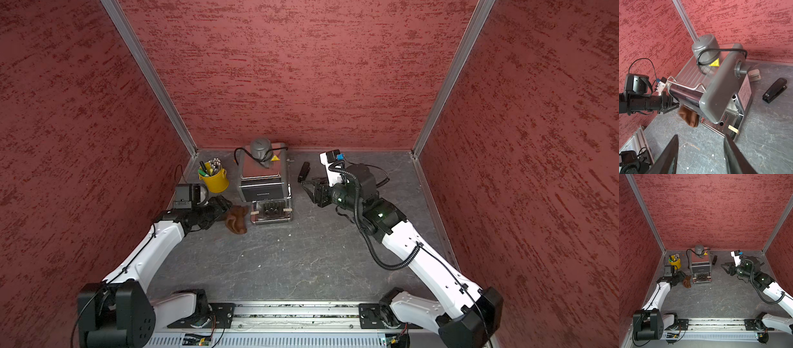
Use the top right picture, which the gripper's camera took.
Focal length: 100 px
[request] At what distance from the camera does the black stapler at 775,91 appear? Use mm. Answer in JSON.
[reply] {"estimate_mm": 399}
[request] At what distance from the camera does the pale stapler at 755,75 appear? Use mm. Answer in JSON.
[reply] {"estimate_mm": 479}
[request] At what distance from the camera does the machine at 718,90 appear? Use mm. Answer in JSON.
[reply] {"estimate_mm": 231}
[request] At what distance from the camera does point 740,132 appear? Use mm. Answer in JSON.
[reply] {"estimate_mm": 396}
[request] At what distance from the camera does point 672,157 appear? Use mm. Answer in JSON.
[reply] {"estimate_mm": 74}
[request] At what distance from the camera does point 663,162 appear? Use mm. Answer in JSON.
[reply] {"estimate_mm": 62}
